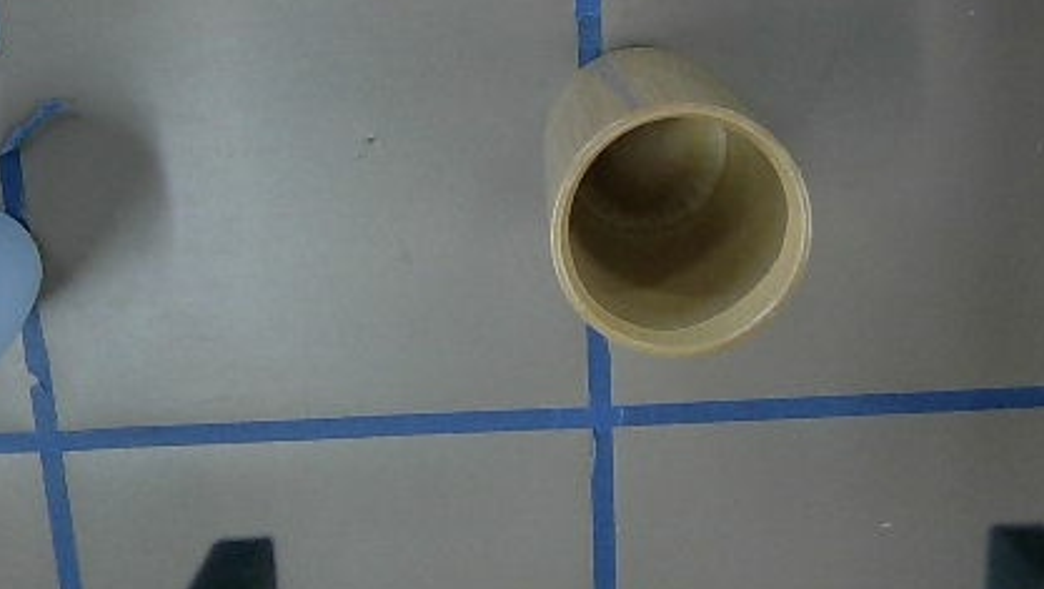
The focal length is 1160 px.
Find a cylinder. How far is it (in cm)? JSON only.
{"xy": [679, 211], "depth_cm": 48.3}
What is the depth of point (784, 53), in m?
0.481
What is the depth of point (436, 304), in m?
0.505
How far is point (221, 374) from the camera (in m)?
0.512
